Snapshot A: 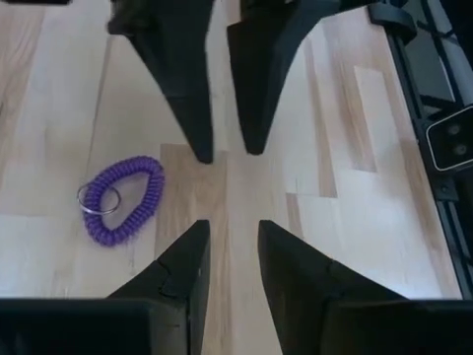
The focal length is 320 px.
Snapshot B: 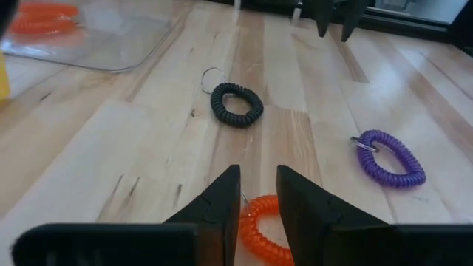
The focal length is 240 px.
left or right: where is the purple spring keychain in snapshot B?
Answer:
right
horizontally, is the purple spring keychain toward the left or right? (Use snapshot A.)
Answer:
left
